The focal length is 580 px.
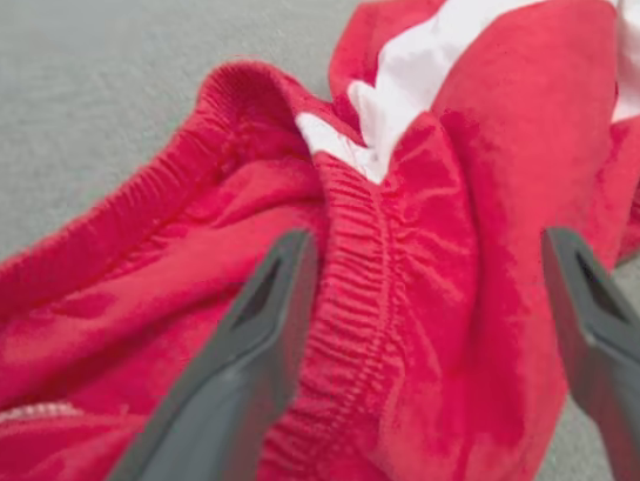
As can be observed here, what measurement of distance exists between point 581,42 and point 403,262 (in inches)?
4.03

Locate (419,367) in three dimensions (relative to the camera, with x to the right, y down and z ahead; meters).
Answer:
(0.024, 0.030, 0.136)

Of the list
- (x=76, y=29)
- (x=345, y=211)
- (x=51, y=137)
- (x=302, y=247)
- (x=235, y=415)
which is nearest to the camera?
(x=235, y=415)

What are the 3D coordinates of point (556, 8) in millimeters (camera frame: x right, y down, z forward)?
(82, -81, 185)

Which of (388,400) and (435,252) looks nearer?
(388,400)

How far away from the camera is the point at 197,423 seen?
0.242ft

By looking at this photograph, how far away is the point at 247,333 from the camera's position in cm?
8.6

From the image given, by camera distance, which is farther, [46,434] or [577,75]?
[577,75]

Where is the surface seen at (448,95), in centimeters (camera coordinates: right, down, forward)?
(4.2, -4.8, 18.3)

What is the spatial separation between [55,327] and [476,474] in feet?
0.34

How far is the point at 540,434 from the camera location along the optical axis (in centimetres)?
13.1

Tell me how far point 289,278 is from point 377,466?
56 mm

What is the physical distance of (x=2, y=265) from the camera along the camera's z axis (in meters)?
0.16

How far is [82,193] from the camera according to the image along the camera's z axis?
0.22m

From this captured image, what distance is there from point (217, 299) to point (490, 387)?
7.4 cm

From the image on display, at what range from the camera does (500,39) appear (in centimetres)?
17.9

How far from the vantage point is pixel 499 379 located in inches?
5.24

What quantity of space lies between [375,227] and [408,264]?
0.01m

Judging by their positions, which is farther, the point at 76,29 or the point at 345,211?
the point at 76,29

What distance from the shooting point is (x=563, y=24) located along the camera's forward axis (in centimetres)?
18.0

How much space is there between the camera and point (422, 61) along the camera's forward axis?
0.20 metres

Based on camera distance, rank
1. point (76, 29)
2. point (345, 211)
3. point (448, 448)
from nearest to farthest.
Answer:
point (448, 448), point (345, 211), point (76, 29)
